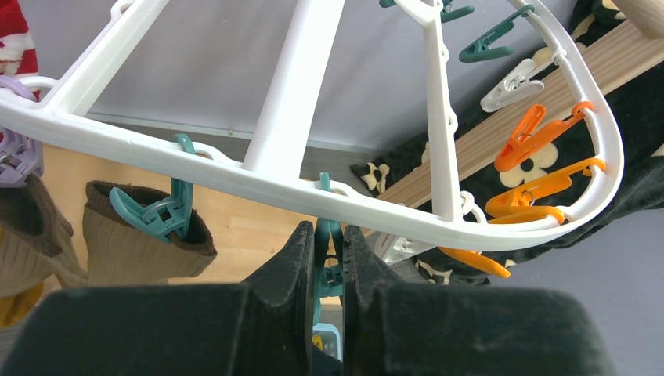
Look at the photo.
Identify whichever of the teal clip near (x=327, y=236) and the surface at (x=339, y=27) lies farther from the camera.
the surface at (x=339, y=27)

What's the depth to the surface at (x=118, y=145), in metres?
about 0.12 metres

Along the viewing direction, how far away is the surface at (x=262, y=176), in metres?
about 0.12 metres

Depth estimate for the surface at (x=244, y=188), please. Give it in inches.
about 5 inches

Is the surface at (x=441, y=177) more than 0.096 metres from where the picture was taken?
yes

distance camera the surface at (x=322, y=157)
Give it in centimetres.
about 80 centimetres

